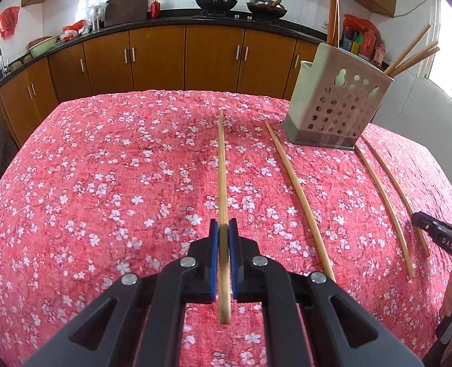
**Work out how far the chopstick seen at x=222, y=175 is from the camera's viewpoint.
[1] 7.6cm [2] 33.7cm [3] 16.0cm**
3

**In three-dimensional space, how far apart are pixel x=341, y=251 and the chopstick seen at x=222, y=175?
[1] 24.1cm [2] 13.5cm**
2

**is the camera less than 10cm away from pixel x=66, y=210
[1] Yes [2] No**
2

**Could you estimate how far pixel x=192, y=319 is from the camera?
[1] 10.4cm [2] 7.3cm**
1

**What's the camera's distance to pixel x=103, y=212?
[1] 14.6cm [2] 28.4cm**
1

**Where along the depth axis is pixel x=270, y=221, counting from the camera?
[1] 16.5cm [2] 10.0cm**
1

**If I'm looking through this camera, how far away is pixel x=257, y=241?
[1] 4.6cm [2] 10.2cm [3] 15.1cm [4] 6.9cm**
3

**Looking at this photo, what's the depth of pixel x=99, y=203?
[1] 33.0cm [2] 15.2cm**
2

